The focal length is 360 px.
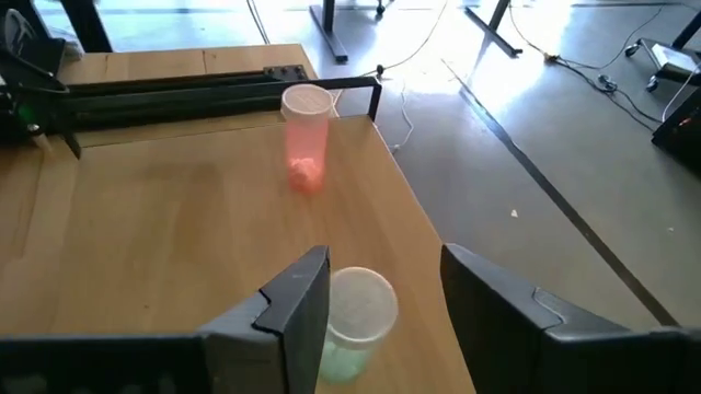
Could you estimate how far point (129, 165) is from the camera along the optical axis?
0.714 ft

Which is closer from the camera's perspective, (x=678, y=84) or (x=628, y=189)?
(x=628, y=189)

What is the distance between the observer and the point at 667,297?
1.413 meters

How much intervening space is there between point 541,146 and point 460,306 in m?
2.145

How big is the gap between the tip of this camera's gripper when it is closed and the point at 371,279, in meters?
0.017

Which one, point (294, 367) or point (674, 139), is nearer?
point (294, 367)

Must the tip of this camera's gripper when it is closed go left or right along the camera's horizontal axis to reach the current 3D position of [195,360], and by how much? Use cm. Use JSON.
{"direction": "left", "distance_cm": 2.6}

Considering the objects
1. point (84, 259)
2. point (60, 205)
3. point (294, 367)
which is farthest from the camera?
point (60, 205)

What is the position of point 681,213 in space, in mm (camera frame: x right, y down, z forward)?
(1617, 87, 1751)

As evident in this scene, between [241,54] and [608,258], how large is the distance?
1640 mm

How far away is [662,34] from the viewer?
3.185 m

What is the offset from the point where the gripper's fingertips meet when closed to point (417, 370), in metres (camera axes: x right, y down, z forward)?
(0.018, 0.064, 0.059)

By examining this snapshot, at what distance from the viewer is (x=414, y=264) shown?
0.203 metres

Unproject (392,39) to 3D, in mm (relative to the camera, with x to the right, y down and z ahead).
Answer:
(251, -1128, 2544)

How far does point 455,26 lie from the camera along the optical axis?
2838mm

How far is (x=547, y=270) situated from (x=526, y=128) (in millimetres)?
969

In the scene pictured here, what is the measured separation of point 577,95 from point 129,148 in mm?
2783

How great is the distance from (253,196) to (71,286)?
0.099 meters

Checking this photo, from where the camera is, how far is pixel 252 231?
0.204 meters

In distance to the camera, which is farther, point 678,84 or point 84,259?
point 678,84

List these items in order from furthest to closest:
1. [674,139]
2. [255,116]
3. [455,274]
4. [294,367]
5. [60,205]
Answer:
[674,139]
[255,116]
[60,205]
[455,274]
[294,367]

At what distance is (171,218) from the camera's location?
199 millimetres

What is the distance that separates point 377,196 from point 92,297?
160 mm

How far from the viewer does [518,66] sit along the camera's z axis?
2.551 m

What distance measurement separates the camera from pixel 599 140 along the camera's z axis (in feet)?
6.793

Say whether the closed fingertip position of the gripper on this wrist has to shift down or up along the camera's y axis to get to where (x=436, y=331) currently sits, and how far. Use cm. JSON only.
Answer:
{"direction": "down", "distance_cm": 5.0}

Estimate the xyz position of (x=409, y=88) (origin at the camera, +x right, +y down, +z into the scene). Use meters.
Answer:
(0.315, -0.666, 2.175)
